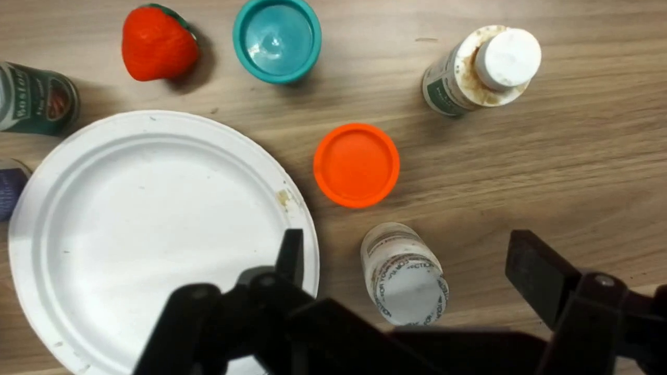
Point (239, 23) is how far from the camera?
21.6 cm
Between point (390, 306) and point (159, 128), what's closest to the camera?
point (390, 306)
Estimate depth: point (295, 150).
28.0 cm
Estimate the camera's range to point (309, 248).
27.1 cm
